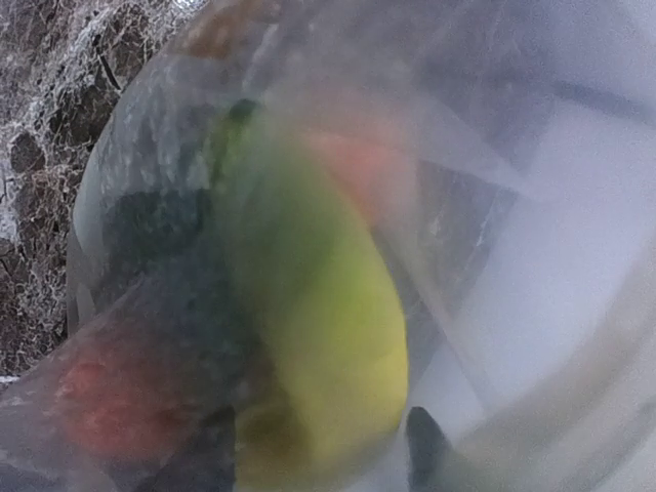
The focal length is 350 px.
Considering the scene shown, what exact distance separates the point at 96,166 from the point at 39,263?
5.3cm

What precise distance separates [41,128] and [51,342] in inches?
4.17

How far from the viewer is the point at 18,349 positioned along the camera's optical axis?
12.7 centimetres

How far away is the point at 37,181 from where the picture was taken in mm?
114

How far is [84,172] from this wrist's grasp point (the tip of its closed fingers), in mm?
137

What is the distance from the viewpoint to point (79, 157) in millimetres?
123

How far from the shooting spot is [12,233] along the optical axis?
0.11 meters

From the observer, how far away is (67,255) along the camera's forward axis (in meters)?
0.13

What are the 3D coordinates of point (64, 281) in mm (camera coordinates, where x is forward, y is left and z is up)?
(137, 121, -17)

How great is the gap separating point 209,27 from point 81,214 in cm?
10.3

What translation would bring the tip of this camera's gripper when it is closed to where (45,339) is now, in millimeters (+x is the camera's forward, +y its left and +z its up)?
(44, 139, 5)

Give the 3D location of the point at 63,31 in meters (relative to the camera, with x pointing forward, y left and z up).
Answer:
(0.096, 0.102, 0.086)

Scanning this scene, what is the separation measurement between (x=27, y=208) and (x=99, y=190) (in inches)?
1.39

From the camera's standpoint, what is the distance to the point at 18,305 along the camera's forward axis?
0.12 m

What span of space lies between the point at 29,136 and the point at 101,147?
0.03 meters

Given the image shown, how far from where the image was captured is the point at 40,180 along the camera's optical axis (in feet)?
0.38

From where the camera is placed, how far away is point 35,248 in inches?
4.80

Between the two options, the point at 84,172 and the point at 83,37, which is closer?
the point at 83,37

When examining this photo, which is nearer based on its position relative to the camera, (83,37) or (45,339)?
(83,37)

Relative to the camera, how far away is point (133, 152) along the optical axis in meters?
0.13

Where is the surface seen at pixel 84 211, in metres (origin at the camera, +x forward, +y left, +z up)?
(0.131, 0.103, 0.015)

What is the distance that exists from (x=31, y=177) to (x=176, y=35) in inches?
3.49
